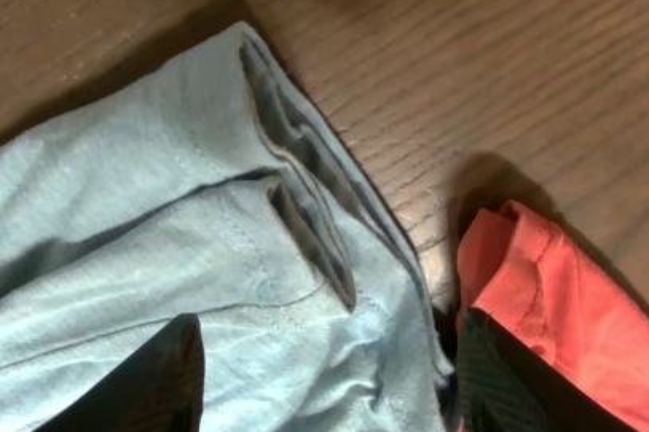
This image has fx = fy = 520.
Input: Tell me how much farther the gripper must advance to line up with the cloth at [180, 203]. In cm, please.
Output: About 5.7 cm, forward only.
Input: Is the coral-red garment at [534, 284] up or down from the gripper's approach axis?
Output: Move down.
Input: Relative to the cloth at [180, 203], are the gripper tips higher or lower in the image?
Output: In the image, the gripper tips appear lower than the cloth at [180, 203].
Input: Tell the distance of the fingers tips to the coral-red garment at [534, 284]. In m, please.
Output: About 0.081 m.
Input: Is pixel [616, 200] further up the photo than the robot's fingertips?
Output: Yes.
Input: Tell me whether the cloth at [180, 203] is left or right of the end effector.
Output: The cloth at [180, 203]? left.
